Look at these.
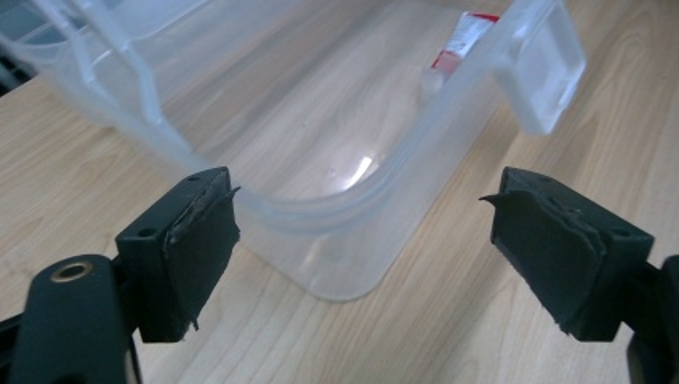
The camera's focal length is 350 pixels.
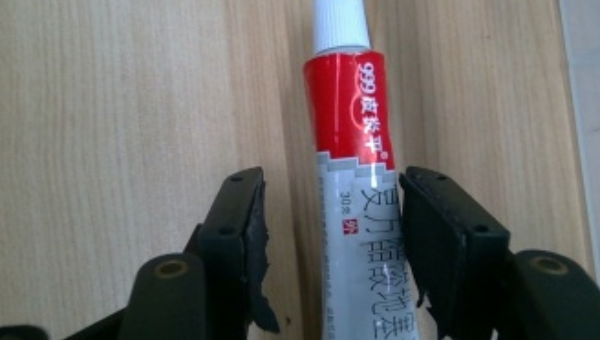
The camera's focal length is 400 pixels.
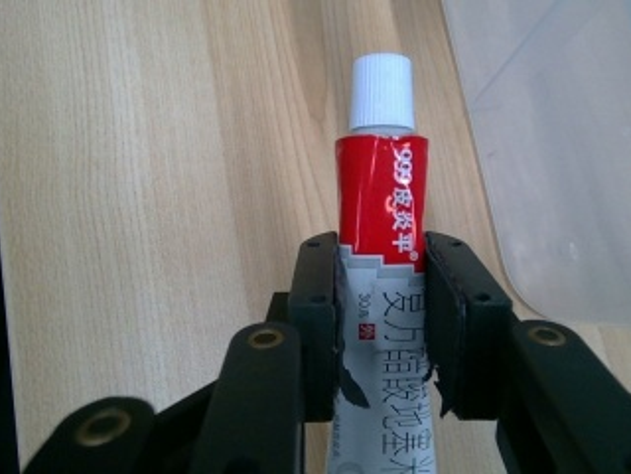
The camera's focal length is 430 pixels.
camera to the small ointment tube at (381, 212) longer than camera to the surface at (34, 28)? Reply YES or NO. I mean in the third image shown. NO
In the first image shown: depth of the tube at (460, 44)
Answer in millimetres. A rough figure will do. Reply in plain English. About 276 mm.
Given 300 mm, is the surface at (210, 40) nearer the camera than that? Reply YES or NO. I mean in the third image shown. YES
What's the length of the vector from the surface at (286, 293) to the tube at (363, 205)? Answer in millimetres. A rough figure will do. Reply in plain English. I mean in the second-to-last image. 40 mm
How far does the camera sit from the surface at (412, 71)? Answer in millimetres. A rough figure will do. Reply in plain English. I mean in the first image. Maybe 295 mm.
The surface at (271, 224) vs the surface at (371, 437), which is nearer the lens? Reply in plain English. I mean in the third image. Closer: the surface at (371, 437)
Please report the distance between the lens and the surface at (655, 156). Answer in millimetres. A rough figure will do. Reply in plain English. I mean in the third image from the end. It's 221 mm away.
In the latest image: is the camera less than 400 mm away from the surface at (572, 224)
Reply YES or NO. YES
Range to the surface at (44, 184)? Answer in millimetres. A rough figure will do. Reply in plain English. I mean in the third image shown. Somewhere near 164 mm.
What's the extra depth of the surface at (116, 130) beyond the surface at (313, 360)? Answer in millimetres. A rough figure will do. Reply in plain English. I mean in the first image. Looks like 121 mm.
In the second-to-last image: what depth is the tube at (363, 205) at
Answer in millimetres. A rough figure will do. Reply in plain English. I'd say 91 mm.
